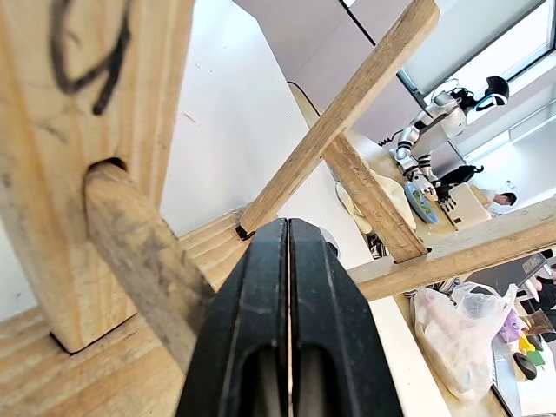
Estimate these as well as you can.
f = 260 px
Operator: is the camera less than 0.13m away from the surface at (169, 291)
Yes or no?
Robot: Yes
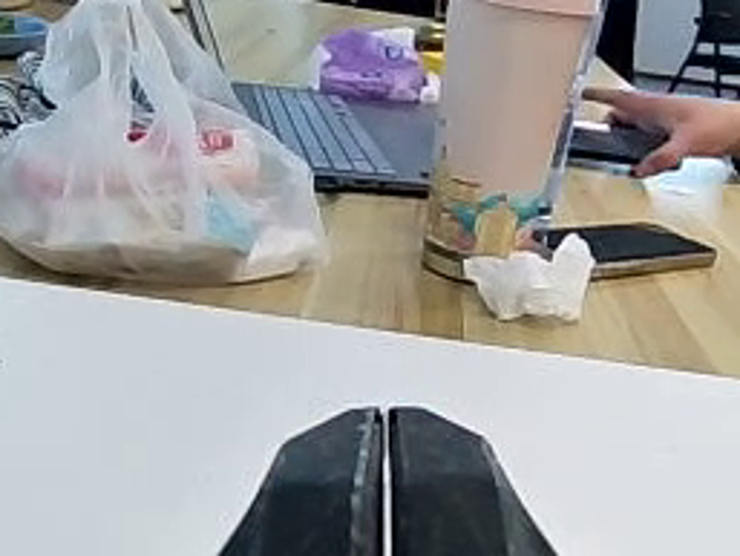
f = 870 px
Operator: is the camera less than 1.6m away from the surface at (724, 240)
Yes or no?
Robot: Yes
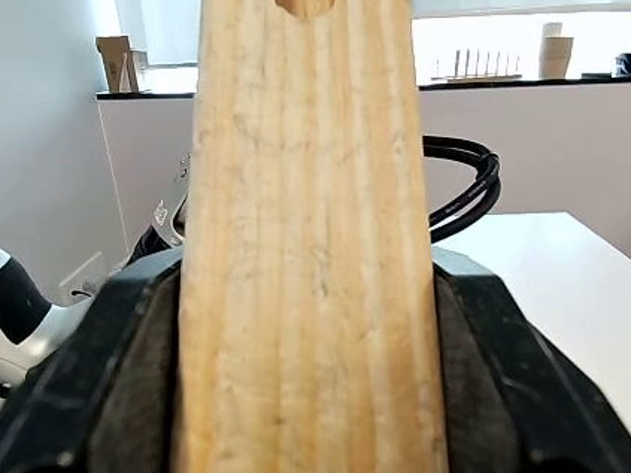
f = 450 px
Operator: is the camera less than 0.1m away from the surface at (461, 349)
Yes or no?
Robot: Yes
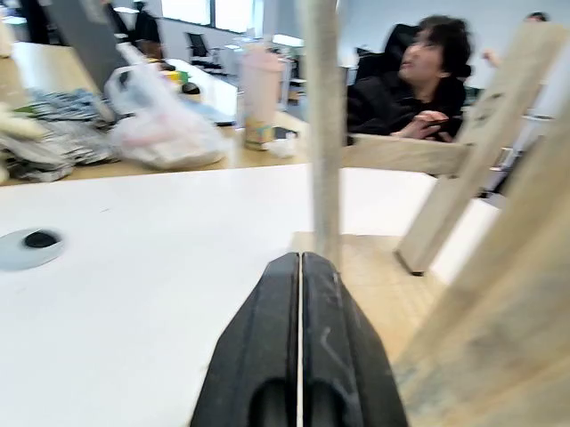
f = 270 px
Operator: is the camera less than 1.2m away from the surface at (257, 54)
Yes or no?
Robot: Yes
